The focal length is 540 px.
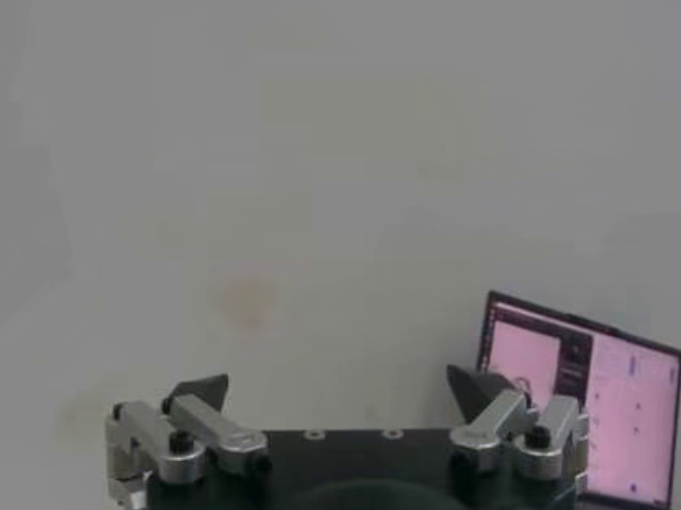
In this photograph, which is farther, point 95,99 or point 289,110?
point 289,110

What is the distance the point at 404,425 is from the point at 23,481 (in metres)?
0.496

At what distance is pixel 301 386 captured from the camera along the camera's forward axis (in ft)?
2.408

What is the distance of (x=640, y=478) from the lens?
780 millimetres

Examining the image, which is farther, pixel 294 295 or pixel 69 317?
pixel 294 295

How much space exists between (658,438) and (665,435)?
1.4 centimetres

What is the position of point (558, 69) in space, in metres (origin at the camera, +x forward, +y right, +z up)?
(0.897, 0.356, 0.303)

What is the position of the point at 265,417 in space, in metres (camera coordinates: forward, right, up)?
(0.715, -0.101, -0.216)

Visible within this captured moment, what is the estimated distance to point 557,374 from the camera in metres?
0.756

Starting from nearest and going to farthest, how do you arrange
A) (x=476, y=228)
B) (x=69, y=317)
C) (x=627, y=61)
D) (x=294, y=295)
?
(x=69, y=317) → (x=294, y=295) → (x=476, y=228) → (x=627, y=61)

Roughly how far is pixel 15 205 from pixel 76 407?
0.254 meters

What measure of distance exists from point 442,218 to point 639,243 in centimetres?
37.9

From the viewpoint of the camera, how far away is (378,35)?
79.5cm

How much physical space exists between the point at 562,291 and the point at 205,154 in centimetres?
59.6

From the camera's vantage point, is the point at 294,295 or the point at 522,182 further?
the point at 522,182

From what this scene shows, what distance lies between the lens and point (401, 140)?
2.630 ft

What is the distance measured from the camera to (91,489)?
0.638 meters

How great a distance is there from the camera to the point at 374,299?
776mm

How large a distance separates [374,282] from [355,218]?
95 millimetres

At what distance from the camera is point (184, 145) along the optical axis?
2.289 feet

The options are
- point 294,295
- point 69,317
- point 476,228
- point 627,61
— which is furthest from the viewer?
point 627,61

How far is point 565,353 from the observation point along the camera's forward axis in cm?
76.6

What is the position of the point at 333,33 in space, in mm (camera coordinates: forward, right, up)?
(773, -10, 317)
